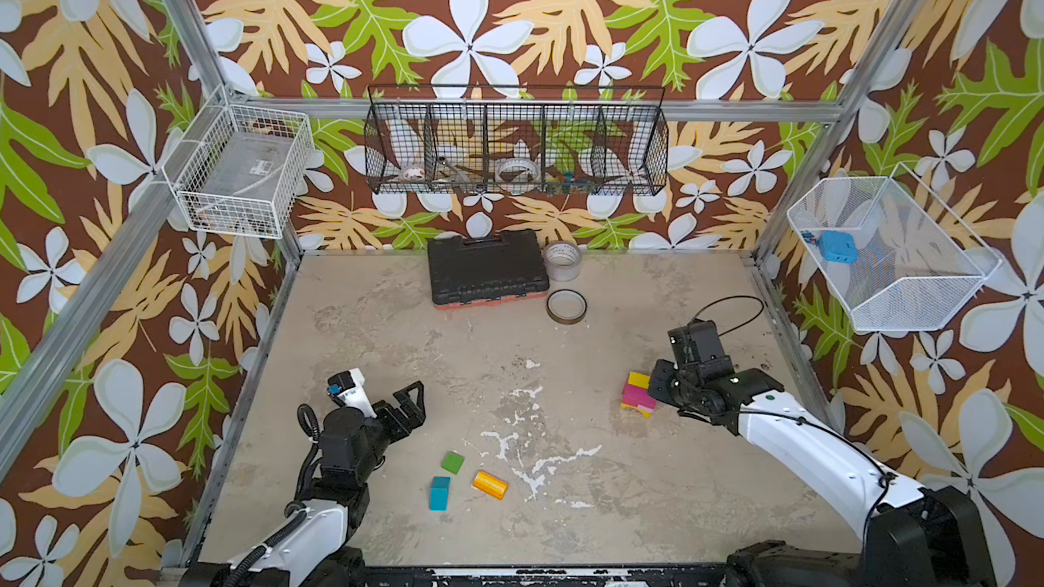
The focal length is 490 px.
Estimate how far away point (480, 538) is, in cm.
81.7
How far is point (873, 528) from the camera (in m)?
0.423
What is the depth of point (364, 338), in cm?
107.2
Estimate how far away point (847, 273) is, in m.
0.953
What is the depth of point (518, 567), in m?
0.797
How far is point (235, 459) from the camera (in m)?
0.907
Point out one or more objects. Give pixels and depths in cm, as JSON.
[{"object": "yellow block", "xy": [645, 414], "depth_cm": 93.3}, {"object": "black tool case", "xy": [462, 272], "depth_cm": 113.7}, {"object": "green cube block", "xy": [453, 462], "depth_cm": 89.5}, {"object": "orange cylinder block", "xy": [487, 483], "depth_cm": 85.4}, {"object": "blue object in basket", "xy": [841, 247], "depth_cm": 87.2}, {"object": "brown tape roll", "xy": [566, 307], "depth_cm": 111.3}]
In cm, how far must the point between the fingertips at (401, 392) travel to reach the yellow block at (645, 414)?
46.1
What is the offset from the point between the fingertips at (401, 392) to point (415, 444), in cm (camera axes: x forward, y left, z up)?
4.5, -1.7, -10.7
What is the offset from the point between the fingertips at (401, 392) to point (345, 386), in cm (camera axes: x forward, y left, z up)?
-11.1, 6.5, 3.0
